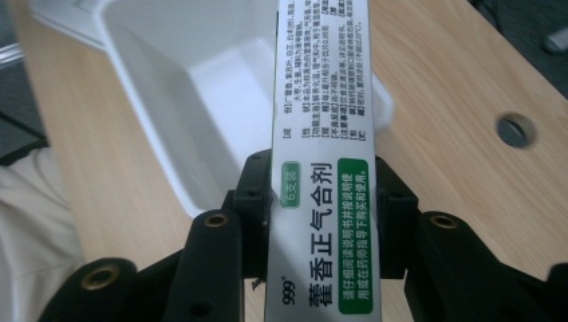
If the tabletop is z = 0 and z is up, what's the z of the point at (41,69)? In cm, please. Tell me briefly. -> It's 0 centimetres up.
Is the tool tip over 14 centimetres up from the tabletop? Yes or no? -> yes
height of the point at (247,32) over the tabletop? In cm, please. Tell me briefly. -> It's 2 centimetres up.
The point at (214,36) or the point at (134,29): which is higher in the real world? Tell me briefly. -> The point at (134,29) is higher.
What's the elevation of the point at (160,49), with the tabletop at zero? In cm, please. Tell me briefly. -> It's 5 centimetres up.
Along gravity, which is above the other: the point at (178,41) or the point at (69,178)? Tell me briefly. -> The point at (178,41) is higher.
